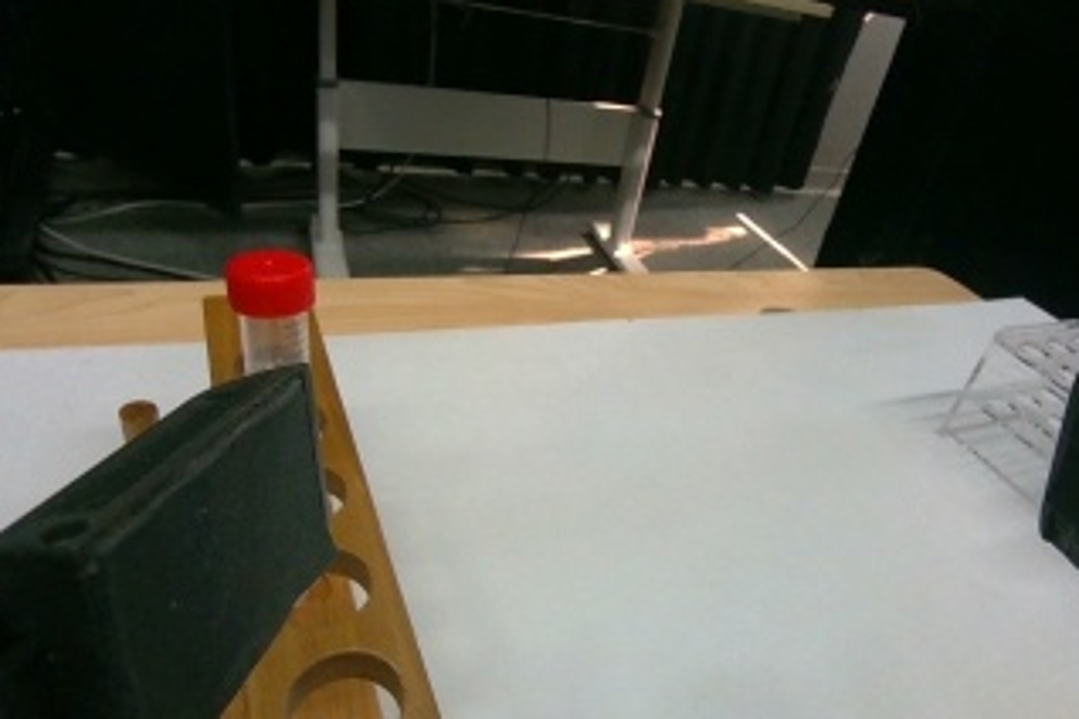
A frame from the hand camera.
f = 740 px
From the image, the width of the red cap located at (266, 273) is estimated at 20mm.
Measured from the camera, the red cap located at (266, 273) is 182mm away.
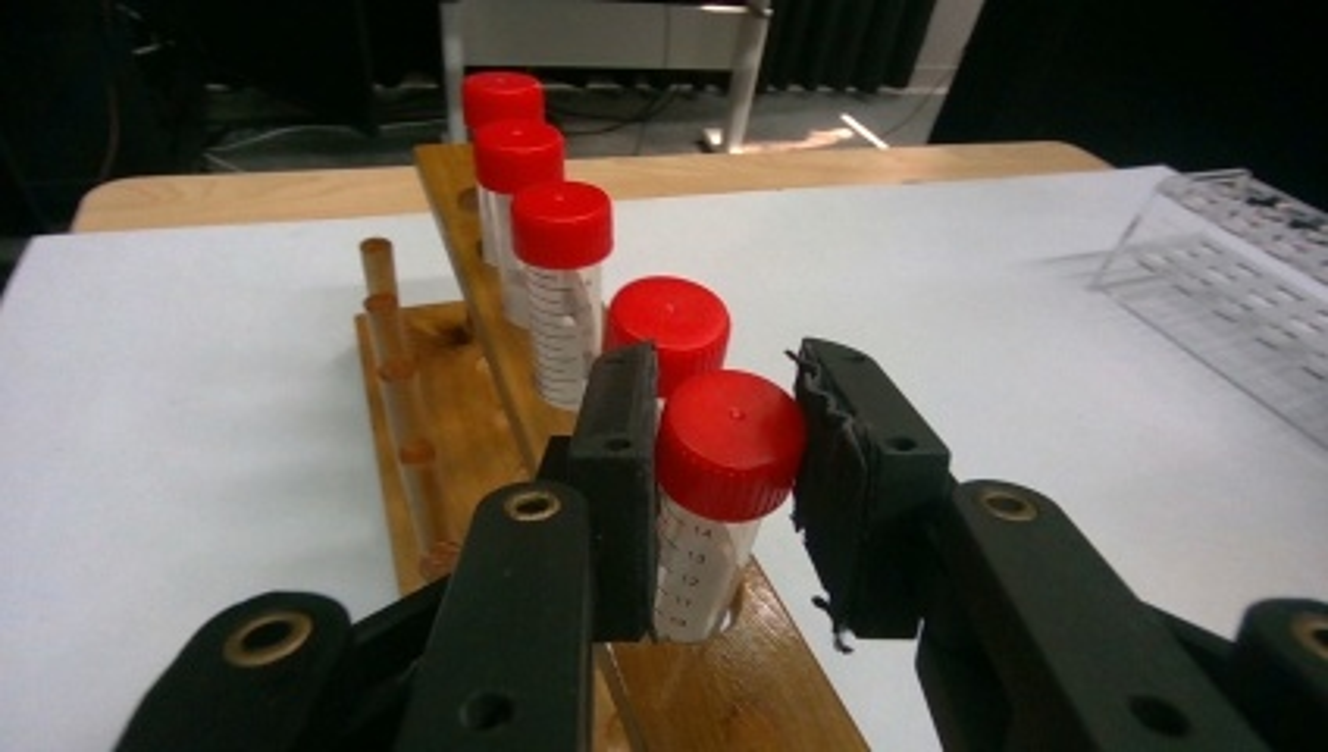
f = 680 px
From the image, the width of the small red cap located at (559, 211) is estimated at 19mm.
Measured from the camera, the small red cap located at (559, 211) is 134mm away.
